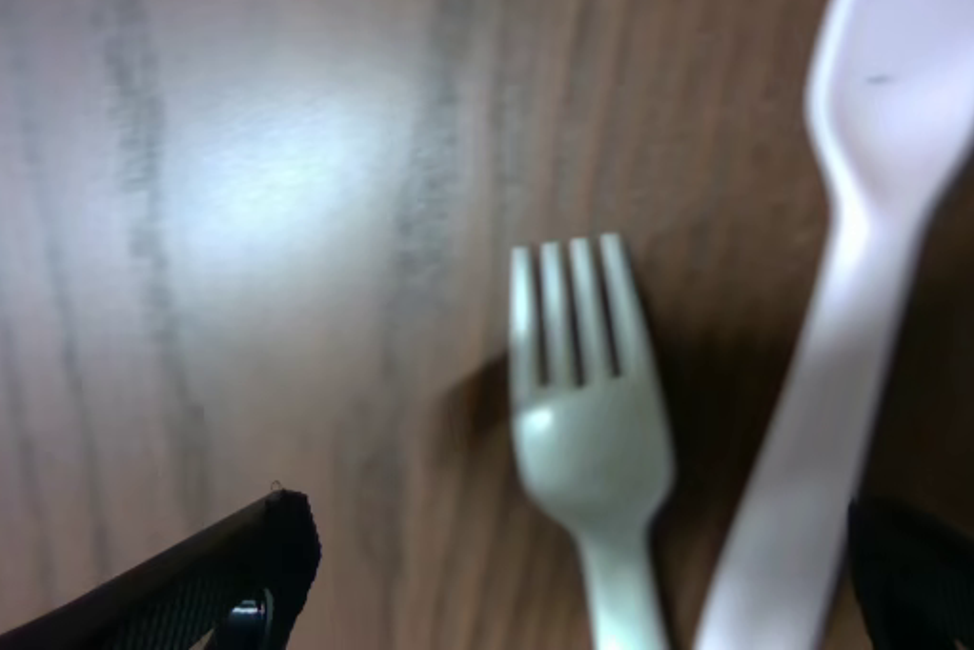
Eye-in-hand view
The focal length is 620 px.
[request] The gripper should point straight at the cream fork. How far must it move in each in-plane direction, in metres?
[reply] 0.004 m to the right, 0.004 m up.
[request] Along the tool's pointing axis, how far past the tip is the cream fork, in metres?
[reply] 0.021 m.
